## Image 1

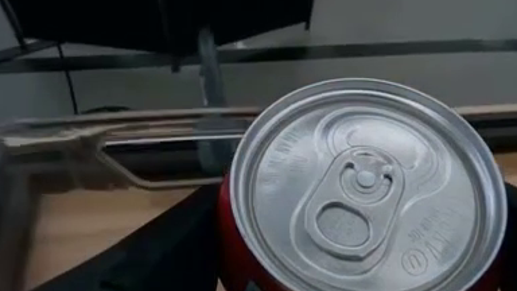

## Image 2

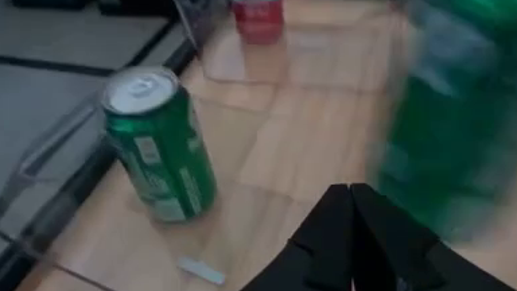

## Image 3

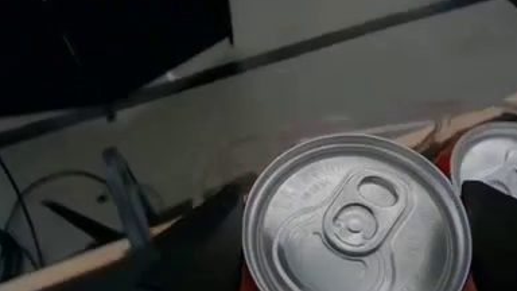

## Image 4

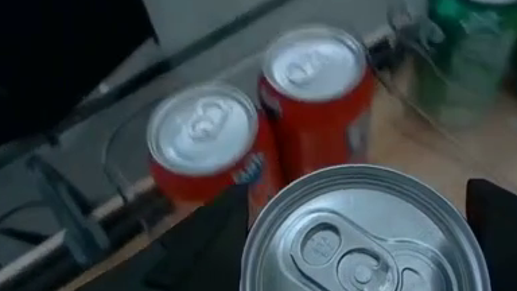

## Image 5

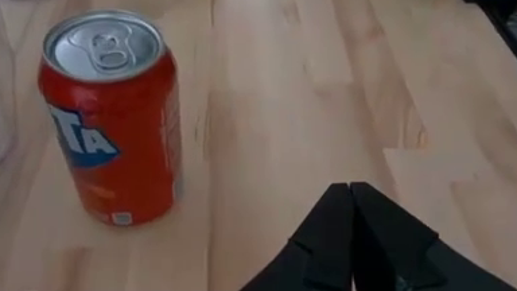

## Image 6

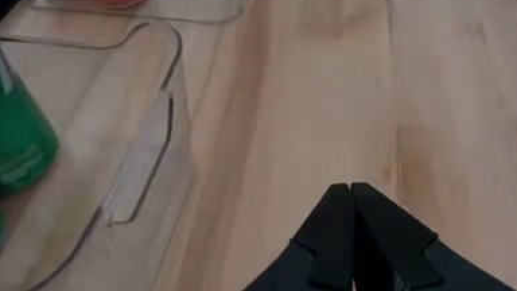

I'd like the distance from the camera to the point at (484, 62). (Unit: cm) The camera is 37.1cm from the point at (484, 62).
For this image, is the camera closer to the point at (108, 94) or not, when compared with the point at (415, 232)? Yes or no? no
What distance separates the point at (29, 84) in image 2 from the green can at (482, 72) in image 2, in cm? About 240.3cm.
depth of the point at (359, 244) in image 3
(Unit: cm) About 9.1cm from the camera.
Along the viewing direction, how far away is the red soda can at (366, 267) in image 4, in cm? Maybe 8.2cm.
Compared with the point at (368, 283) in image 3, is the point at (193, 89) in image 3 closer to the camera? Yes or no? no
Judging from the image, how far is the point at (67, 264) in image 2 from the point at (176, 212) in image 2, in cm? Roughly 10.1cm.
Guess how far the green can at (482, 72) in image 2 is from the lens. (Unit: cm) Around 13.9cm.
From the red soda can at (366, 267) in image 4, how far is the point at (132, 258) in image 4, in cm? roughly 4.2cm
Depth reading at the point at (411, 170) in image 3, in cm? Somewhere near 9.8cm.
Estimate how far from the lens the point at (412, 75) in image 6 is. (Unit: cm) Around 36.9cm.
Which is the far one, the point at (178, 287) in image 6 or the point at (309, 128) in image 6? My answer is the point at (309, 128) in image 6.
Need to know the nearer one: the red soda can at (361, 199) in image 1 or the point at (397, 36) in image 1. The red soda can at (361, 199) in image 1 is the nearer one.
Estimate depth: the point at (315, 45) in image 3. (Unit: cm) The point at (315, 45) in image 3 sits about 167.6cm away.
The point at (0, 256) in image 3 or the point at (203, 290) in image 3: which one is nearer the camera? The point at (203, 290) in image 3 is in front.
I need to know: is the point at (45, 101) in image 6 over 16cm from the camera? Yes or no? yes
